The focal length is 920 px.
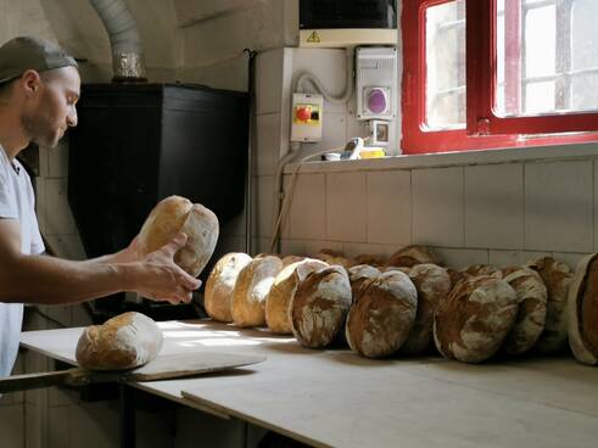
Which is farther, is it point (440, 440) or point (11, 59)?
point (11, 59)

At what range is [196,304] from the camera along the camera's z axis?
155 inches

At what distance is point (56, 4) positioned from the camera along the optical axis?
3980 millimetres

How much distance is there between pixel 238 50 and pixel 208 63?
0.24 metres

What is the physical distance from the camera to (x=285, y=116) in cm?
377

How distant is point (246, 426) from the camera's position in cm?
251

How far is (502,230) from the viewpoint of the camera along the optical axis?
280 centimetres

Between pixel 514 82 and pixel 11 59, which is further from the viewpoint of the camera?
pixel 514 82

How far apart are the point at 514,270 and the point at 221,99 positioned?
5.67 ft

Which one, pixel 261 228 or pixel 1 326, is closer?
pixel 1 326

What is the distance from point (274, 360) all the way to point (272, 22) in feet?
6.06

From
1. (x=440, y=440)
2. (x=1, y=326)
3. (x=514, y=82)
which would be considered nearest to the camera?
(x=440, y=440)

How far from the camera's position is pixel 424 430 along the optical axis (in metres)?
1.69

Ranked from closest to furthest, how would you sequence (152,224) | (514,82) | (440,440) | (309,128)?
1. (440,440)
2. (152,224)
3. (514,82)
4. (309,128)

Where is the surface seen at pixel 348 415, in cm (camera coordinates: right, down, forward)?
(10, 38, 181)

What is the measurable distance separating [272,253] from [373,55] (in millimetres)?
901

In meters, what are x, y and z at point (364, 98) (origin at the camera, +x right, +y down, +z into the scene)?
(0.26, -0.51, 3.69)

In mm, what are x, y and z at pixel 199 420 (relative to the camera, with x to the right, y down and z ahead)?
(-367, 723, 3366)

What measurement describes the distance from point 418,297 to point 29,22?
227cm

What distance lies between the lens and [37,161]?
12.8 ft

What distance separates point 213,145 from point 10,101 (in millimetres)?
1695

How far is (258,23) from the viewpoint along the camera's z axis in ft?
12.9

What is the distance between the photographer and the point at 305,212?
3.67m
